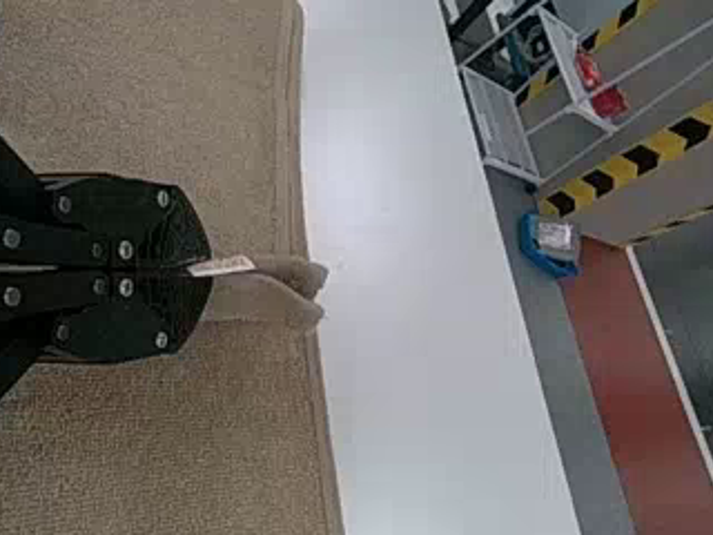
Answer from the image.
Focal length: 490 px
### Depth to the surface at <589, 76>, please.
roughly 189.5 cm

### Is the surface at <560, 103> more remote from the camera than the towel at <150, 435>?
yes

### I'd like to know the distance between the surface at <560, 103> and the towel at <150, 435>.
roughly 245.4 cm

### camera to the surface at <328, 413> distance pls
roughly 27.7 cm

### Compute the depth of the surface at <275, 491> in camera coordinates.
roughly 23.1 cm

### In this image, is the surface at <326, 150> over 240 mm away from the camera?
yes

